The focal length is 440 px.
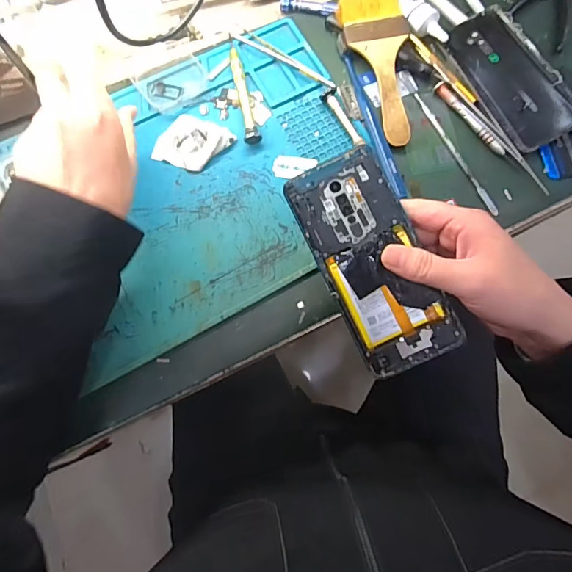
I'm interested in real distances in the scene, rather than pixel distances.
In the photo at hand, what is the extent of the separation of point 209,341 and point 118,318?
0.261 ft

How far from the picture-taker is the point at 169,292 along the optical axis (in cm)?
39.0

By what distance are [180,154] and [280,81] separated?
126mm

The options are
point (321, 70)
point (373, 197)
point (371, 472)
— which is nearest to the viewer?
point (373, 197)

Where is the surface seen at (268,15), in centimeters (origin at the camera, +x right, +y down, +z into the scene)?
(-1.9, -29.0, 43.7)

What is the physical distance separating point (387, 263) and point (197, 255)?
17.3 centimetres

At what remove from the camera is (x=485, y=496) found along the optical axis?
393 mm

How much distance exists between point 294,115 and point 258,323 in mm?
203

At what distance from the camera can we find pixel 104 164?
0.983 ft

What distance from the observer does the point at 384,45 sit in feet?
1.337

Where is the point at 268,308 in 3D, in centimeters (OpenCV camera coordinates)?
(-1.5, 1.6, 38.9)

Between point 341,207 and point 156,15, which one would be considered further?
point 156,15

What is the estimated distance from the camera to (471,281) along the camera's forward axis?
28.3 cm

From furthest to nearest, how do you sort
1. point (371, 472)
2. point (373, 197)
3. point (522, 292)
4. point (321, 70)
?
1. point (321, 70)
2. point (371, 472)
3. point (373, 197)
4. point (522, 292)

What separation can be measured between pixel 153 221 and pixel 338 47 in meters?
0.255

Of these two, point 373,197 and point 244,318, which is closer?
point 373,197

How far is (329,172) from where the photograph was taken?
1.034ft

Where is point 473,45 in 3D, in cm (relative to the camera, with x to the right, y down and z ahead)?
(19.6, -25.2, 42.4)

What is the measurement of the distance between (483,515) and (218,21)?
510 mm

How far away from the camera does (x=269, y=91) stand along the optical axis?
0.420 meters

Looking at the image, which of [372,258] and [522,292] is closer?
[522,292]

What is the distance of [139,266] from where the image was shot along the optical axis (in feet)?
1.296

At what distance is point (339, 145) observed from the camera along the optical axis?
1.351ft
